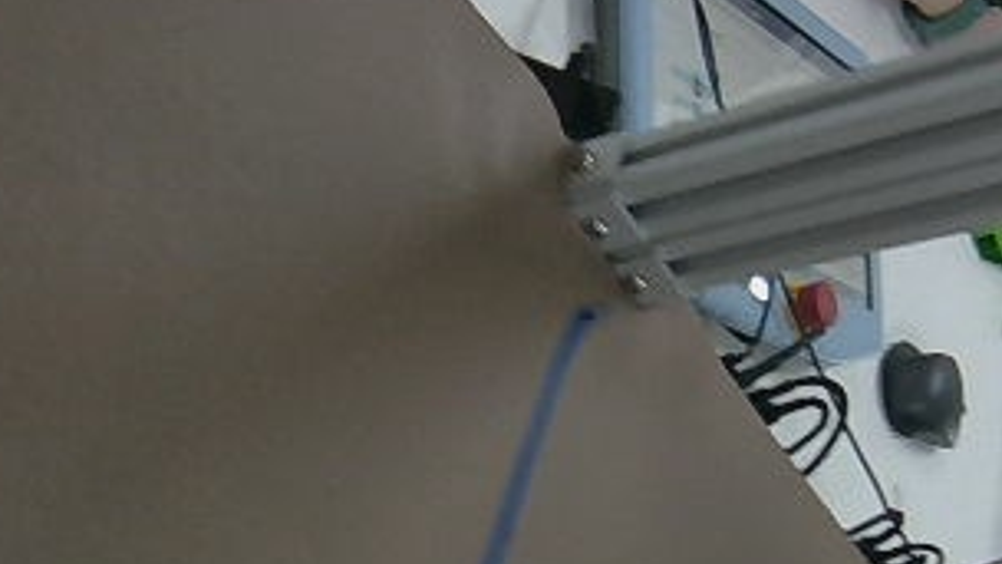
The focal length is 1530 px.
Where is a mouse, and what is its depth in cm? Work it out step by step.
Position in the image: (921, 380)
Endpoints: (922, 351), (922, 440)
Span in the image = 440 − 351 = 89 px
Actual span ≈ 6.4 cm
Distance = focal length × actual span / span in the image = 1530 × 6.4 / 89 = 110.0 cm
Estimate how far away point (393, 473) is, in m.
0.508
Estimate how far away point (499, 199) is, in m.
0.570
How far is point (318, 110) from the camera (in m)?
0.497
